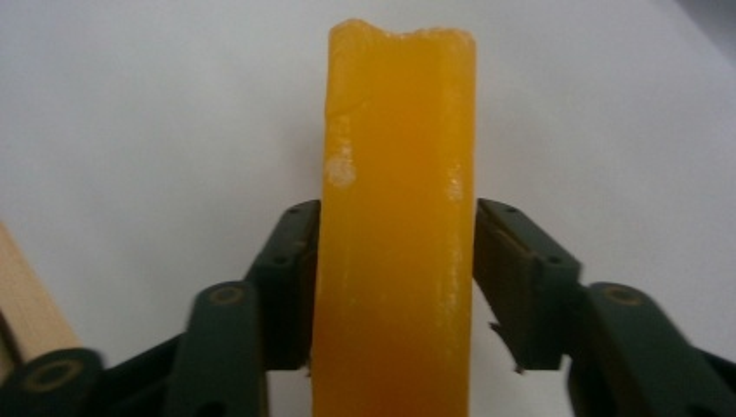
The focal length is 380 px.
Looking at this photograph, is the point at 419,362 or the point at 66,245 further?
the point at 66,245

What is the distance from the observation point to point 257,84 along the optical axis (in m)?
0.137

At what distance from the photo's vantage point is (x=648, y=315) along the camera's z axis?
0.202 feet

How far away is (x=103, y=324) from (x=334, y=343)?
0.340 feet

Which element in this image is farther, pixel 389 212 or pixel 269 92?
pixel 269 92

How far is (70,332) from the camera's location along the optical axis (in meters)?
0.131

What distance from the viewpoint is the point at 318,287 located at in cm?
7.5

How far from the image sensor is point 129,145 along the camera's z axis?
0.135 meters

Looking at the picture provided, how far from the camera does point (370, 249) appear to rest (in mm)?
72

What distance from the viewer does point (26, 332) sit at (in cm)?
13.1

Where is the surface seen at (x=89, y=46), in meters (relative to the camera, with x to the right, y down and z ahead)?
(-0.101, -0.059, 0.136)

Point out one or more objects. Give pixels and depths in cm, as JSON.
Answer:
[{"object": "orange bar", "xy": [398, 218], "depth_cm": 7.1}]

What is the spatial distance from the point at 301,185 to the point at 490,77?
8.0cm

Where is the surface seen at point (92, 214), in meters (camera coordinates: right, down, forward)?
(-0.097, 0.002, 0.133)

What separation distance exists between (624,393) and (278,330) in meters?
0.058

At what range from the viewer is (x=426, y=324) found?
0.072 metres

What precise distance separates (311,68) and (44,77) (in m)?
0.096
